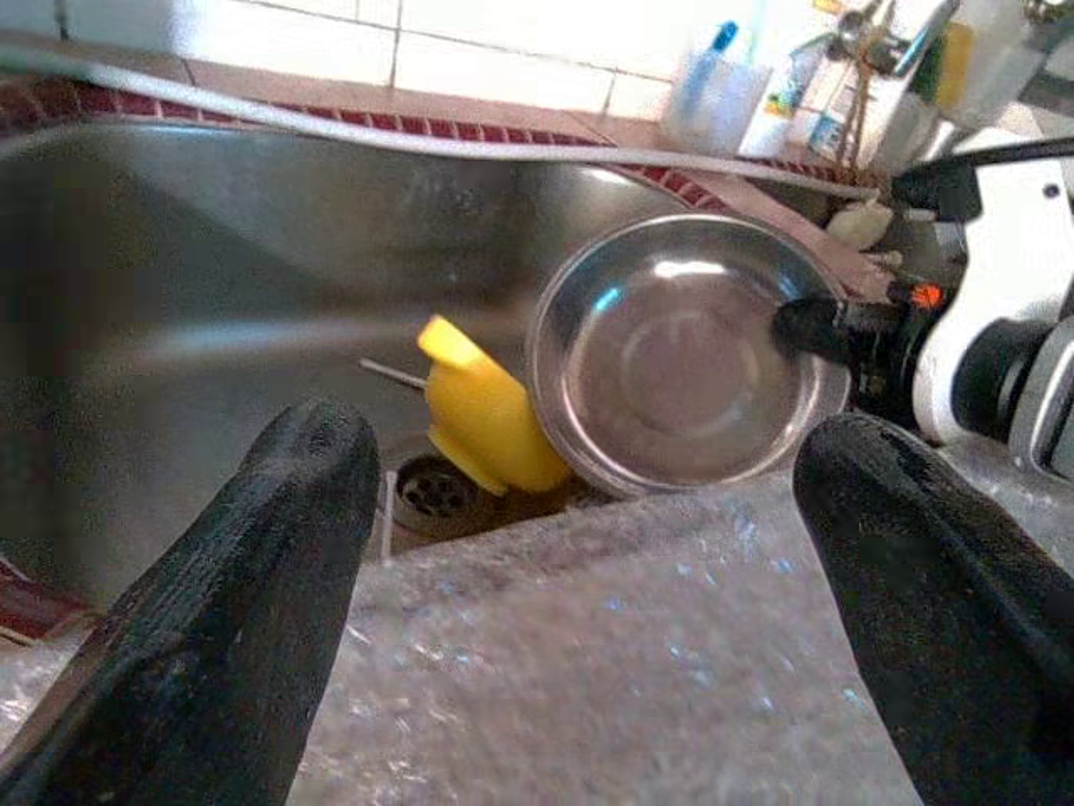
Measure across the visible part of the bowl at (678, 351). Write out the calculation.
Physical size ≈ 12.7 cm
Edge pixels: (528, 376), (770, 336)
Size in the image = √((770 − 528)² + (376 − 336)²) = 245 px
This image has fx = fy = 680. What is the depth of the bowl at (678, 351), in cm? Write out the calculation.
Depth = focal length × physical size ÷ size in the image = 680 × 12.7 ÷ 245 = 35.2 cm
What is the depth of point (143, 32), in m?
0.38
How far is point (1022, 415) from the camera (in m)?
0.23
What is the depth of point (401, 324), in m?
0.48
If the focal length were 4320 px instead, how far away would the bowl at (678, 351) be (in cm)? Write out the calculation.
Depth = focal length × physical size ÷ size in the image = 4320 × 12.7 ÷ 245 = 223.9 cm
